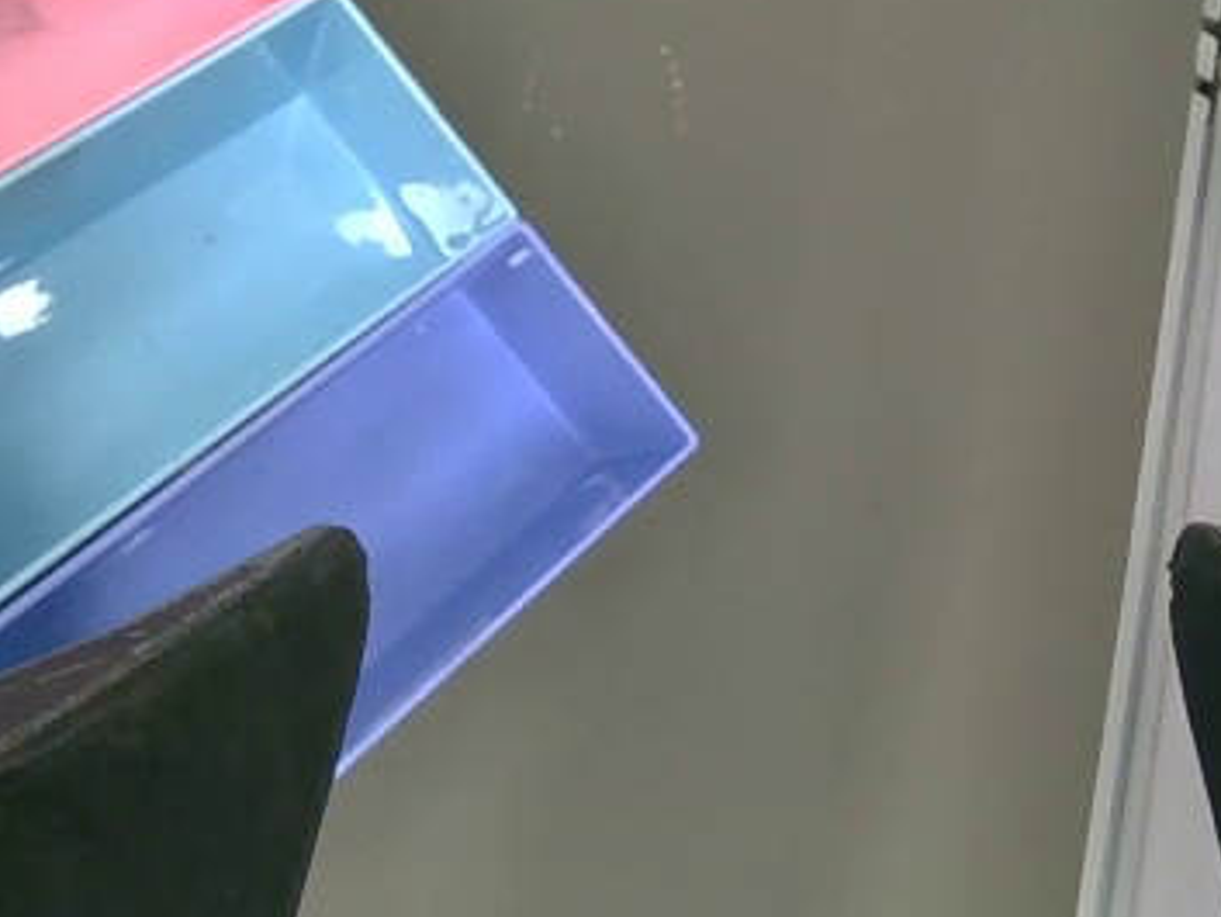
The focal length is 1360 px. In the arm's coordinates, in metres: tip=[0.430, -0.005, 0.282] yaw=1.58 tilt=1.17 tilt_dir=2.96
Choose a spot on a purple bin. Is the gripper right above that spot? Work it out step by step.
Purple bin: pixel (479, 441)
Going straight down, the gripper lands at: (413, 653)
Gap right in the image ≈ 0.023 m
Gap up in the image ≈ 0.064 m
Image right, in the arm's axes = (cos(yaw), sin(yaw)) = (cos(1.58), sin(1.58)) = (-0.009, 1.000)
Image up, in the arm's axes = (-sin(yaw), cos(yaw)) = (-1.000, -0.009)
Move = gap right · image right + gap up · image up = 0.023 · (-0.009, 1.000) + 0.064 · (-1.000, -0.009) = (-0.064, 0.022) m
Target = tip + move = (0.430, -0.005) + (-0.064, 0.022) = (0.366, 0.017) m
Length of the move = √((-0.064)² + 0.022²) = 0.068 m
Lined up (within 0.02 m)? 0.068 ≥ 0.02, so no
